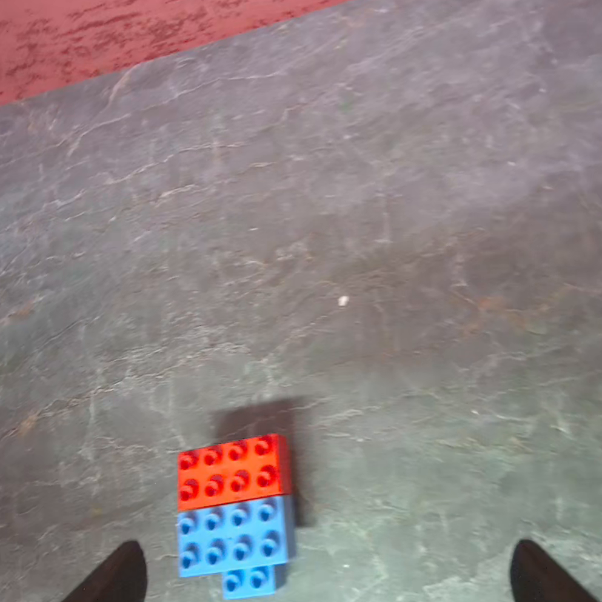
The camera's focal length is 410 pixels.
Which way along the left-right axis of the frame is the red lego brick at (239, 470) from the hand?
Left.
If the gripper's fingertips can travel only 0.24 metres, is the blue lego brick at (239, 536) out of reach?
No.
